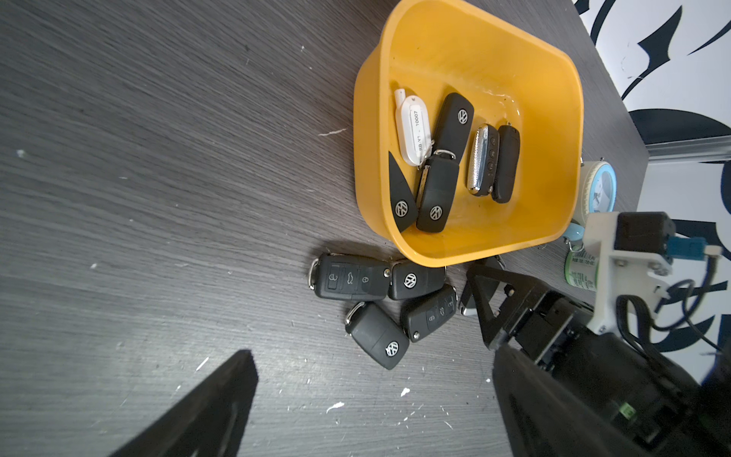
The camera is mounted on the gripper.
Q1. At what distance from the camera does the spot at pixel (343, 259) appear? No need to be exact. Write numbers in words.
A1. twenty centimetres

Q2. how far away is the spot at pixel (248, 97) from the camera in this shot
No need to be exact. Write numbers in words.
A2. seventeen centimetres

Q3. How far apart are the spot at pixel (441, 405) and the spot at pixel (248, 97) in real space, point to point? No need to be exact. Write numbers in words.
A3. thirty-four centimetres

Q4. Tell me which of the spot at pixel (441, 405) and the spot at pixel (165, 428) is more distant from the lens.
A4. the spot at pixel (441, 405)

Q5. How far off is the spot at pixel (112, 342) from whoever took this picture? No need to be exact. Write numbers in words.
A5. fourteen centimetres

